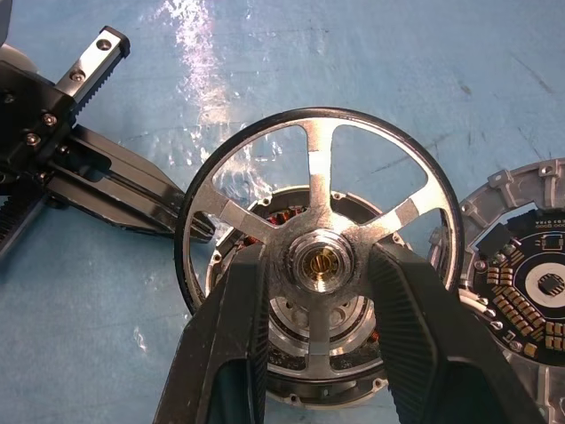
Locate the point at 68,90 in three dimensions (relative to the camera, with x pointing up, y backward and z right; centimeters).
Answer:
(5.5, -15.5, -9.6)

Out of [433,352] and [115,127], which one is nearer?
[433,352]

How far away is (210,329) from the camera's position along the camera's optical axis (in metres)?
0.066

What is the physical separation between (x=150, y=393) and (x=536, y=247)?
177mm

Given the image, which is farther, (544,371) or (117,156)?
(117,156)

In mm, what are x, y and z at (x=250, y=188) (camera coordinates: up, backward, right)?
(14, -200, -18)

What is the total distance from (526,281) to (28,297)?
0.722ft

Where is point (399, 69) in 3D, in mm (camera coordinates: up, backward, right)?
(101, -249, 83)

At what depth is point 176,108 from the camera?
212 mm

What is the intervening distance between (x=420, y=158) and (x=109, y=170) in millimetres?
142

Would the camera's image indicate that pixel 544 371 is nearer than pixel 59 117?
Yes

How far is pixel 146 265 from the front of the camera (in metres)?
0.176

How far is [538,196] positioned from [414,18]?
7.70 inches

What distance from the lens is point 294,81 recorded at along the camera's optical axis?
0.763ft

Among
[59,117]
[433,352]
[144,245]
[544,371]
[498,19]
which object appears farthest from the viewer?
[498,19]

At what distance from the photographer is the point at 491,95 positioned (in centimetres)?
25.2

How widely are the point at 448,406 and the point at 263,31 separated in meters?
0.247

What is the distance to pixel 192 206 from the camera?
100mm

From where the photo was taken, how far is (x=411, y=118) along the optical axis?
0.235m

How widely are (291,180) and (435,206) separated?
113mm

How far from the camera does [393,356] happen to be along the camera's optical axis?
0.252ft

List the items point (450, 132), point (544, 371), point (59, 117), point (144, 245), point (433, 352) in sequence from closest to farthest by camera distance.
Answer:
1. point (433, 352)
2. point (544, 371)
3. point (59, 117)
4. point (144, 245)
5. point (450, 132)

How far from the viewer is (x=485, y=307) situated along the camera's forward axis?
143 mm
